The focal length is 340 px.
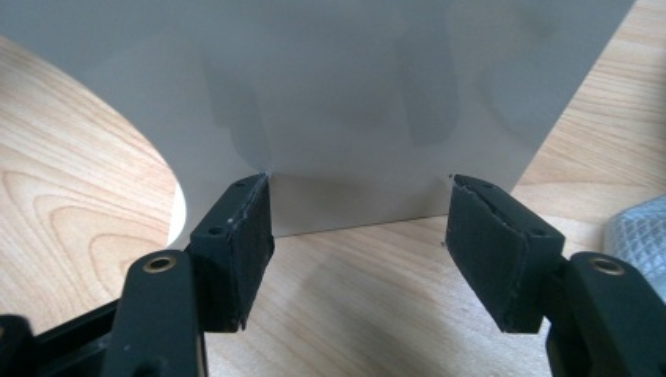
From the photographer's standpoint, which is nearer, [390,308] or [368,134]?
[368,134]

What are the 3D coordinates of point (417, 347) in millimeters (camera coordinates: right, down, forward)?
(28, 52, 111)

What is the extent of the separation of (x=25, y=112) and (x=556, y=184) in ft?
0.924

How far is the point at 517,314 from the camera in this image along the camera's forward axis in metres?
0.071

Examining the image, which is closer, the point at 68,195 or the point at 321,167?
the point at 321,167

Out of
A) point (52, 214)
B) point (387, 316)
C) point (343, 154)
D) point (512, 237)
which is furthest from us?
point (52, 214)

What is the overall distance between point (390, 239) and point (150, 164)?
0.122m

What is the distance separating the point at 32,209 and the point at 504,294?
0.197 metres

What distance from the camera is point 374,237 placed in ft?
0.437

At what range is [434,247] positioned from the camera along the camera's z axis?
0.129 meters

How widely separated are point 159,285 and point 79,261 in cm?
11.1

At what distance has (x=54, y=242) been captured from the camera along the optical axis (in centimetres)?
14.7

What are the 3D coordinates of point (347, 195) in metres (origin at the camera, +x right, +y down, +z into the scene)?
(0.005, 0.002, 0.107)

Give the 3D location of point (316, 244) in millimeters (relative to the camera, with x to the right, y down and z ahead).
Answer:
(-6, 22, 134)

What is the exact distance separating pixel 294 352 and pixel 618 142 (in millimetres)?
160

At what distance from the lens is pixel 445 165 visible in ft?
0.329

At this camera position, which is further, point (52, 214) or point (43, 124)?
point (43, 124)

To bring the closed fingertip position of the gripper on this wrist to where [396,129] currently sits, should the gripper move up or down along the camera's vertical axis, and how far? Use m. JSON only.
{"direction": "up", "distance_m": 0.022}

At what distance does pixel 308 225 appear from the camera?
13.1 cm

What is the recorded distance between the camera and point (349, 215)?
127mm

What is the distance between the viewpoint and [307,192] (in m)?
0.102

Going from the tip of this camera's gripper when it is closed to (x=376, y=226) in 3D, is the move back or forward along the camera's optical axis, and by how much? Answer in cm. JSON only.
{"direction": "forward", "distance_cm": 2.4}

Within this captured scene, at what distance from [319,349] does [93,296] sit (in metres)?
0.091

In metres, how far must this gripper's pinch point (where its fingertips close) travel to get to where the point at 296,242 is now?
0.035

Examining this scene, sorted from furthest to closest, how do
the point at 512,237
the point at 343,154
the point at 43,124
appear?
the point at 43,124, the point at 343,154, the point at 512,237

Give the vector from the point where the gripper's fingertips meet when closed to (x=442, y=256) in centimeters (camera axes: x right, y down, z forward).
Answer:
(3.2, 1.9, 1.4)

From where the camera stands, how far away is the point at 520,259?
6.8 cm
